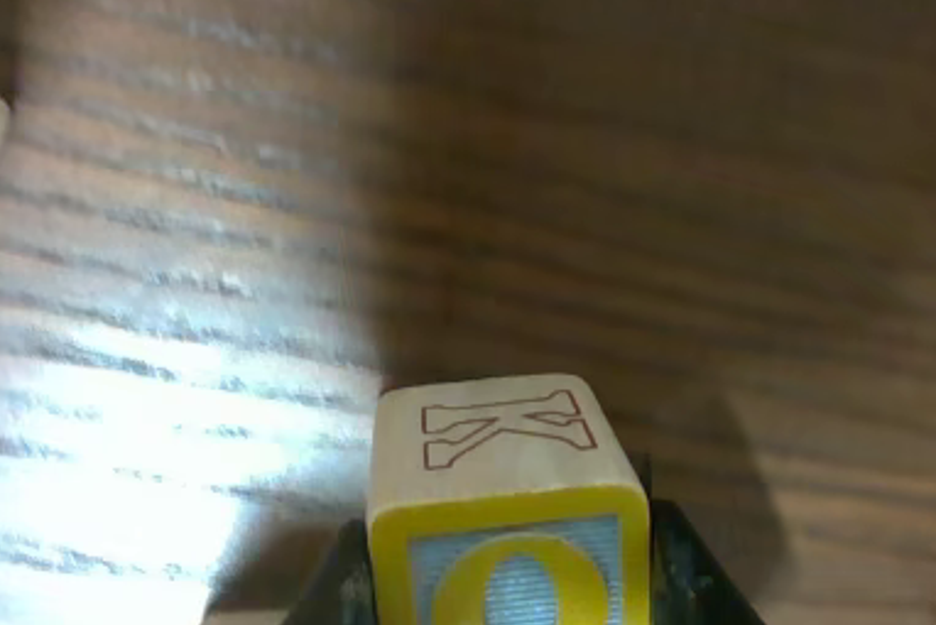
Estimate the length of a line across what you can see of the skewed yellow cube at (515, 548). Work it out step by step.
Real span ≈ 2.9 cm
Opposite edges: (374, 564), (647, 534)
Span in the image = √((647 − 374)² + (564 − 534)²) = 275 px
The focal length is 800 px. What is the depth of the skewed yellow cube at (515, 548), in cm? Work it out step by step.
Depth = focal length × real span / span in the image = 800 × 2.9 / 275 = 8.4 cm
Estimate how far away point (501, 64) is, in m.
0.099
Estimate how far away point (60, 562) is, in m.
0.113
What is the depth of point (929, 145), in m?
0.107
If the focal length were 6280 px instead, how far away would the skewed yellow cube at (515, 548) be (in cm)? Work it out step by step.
Depth = focal length × real span / span in the image = 6280 × 2.9 / 275 = 66.2 cm
